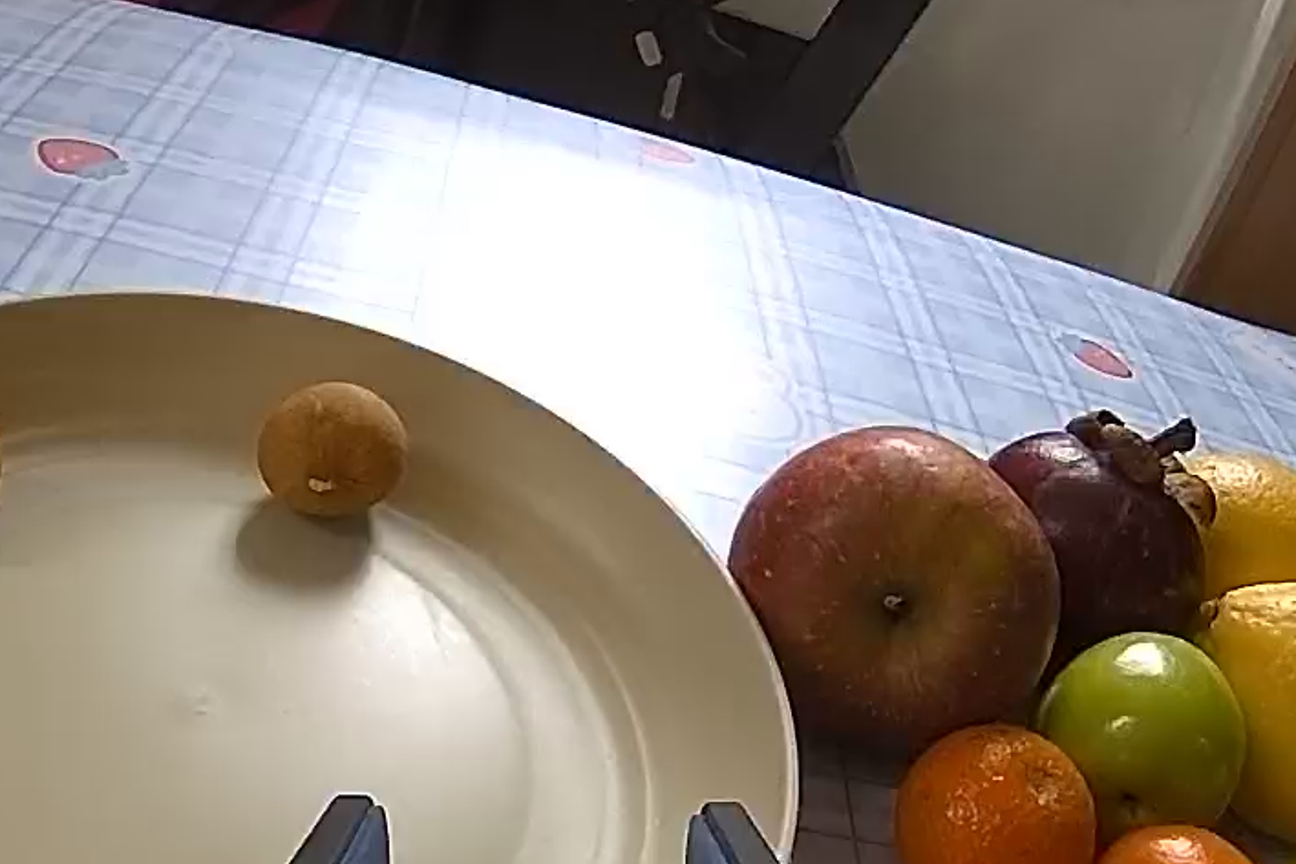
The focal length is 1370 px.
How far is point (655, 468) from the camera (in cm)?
33.1
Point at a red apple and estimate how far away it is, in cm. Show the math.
Pixel: (898, 576)
Opposite edges: (834, 437), (966, 724)
Size in the image = √((966 - 834)² + (724 - 437)²) = 316 px
Actual size ≈ 5.9 cm
Distance from the camera = focal length × actual size / size in the image = 1370 × 5.9 / 316 = 25.6 cm
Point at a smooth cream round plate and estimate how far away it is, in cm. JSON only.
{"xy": [116, 684], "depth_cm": 22.7}
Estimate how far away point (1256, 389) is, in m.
0.488
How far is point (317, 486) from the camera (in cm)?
26.2
